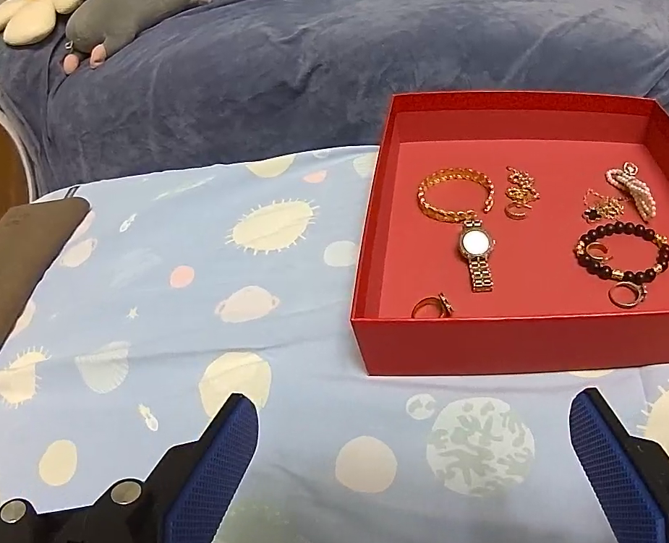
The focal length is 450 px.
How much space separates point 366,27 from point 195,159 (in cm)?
43.2

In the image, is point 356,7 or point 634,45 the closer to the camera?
point 634,45

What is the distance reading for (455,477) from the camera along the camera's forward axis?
0.187 m

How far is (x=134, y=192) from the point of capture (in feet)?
1.391

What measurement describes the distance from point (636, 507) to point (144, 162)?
102.3 centimetres

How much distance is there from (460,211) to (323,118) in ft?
1.821

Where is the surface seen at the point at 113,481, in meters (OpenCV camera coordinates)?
(-0.132, 0.116, 0.215)

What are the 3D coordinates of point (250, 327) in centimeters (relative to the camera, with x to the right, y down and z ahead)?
(-5.2, 3.4, 27.2)

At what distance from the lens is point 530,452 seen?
18.6cm

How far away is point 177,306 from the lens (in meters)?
0.295

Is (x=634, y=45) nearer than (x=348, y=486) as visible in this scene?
No

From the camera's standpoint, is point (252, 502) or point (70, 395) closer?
point (252, 502)

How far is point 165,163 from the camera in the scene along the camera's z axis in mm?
909

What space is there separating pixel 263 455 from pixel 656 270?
25.9cm

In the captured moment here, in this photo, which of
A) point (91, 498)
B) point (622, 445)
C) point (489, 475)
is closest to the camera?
point (622, 445)

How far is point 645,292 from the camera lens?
8.81 inches

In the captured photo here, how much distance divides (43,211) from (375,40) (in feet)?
1.903

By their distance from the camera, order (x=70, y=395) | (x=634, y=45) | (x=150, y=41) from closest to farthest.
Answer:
1. (x=70, y=395)
2. (x=634, y=45)
3. (x=150, y=41)

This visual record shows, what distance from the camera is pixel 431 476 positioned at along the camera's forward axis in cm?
19.0

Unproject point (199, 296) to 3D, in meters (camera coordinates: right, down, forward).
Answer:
(-0.093, 0.017, 0.298)

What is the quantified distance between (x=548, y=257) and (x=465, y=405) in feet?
0.396

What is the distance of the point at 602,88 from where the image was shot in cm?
62.7

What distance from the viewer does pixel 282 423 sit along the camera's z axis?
224 mm
